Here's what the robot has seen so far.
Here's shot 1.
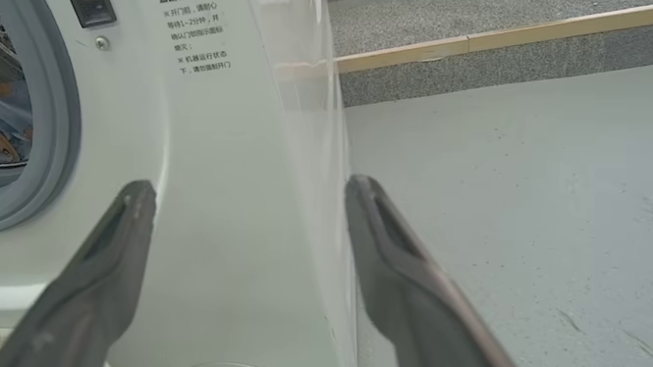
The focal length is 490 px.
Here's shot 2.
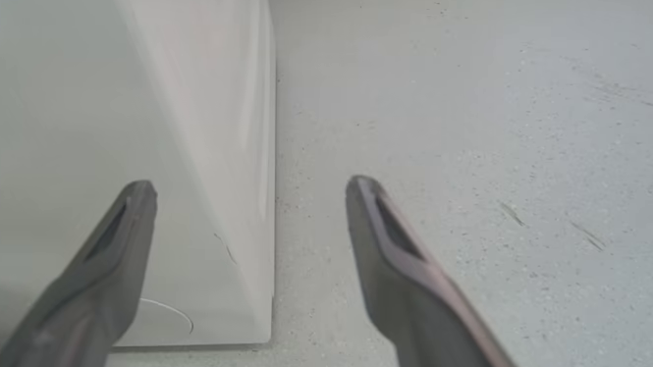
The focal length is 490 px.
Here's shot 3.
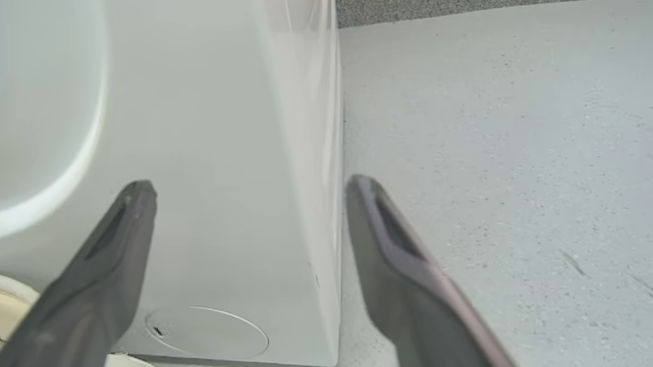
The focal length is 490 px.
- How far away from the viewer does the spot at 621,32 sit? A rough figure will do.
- about 836 millimeters
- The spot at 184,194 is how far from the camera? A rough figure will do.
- about 285 millimeters
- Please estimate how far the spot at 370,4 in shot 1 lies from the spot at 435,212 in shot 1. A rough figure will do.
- about 582 millimeters
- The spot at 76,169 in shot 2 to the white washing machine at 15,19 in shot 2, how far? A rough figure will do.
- about 87 millimeters
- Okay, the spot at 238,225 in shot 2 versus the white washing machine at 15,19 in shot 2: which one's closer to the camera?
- the white washing machine at 15,19 in shot 2
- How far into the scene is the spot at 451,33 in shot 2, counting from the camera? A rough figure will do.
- about 731 millimeters
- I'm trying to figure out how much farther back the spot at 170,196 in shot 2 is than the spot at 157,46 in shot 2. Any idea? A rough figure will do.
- about 59 millimeters
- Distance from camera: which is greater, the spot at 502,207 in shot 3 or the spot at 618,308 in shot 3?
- the spot at 502,207 in shot 3
